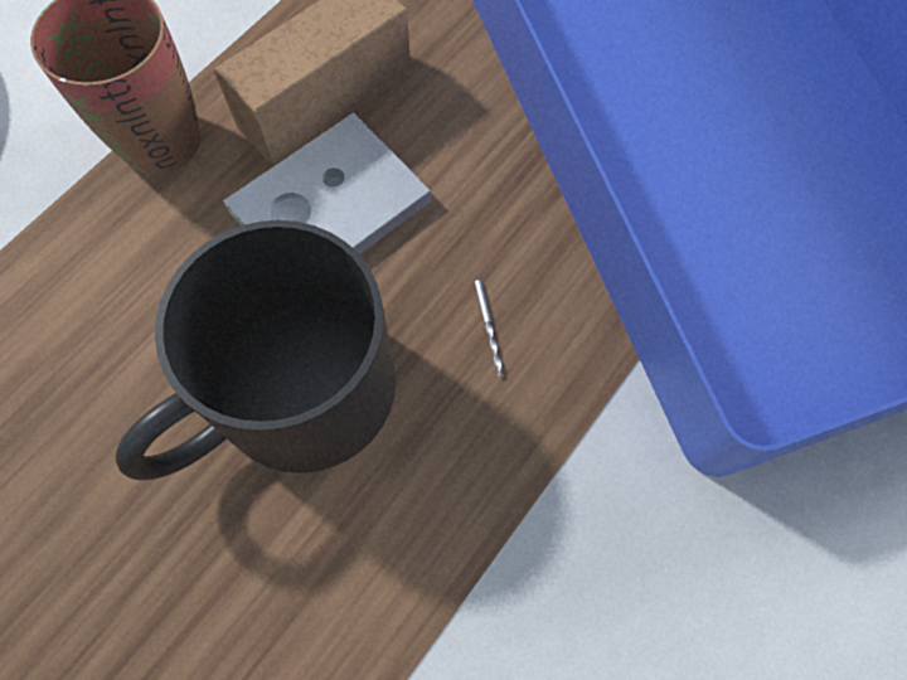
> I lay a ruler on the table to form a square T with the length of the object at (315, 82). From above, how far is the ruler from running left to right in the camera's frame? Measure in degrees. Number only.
46
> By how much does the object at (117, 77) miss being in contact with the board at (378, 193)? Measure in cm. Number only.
3.6
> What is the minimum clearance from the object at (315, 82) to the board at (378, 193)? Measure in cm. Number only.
0.5
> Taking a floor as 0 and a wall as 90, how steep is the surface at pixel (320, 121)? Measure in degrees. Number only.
90
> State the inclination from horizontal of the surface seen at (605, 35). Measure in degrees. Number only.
0
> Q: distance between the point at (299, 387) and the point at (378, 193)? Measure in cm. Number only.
10.7
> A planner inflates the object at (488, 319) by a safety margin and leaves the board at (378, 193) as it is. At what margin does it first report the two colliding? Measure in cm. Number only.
5.0
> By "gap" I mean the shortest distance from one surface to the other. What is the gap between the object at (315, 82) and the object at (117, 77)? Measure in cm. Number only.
1.4
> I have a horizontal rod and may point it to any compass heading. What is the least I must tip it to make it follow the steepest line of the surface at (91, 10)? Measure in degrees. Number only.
89
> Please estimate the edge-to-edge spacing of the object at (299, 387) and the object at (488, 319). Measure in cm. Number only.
4.7
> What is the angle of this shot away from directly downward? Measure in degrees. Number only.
21
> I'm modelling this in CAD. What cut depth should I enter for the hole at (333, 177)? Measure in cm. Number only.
0.9
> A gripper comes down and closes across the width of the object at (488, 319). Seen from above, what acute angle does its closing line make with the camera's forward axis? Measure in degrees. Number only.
78
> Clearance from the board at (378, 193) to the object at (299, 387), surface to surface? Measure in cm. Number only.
0.3
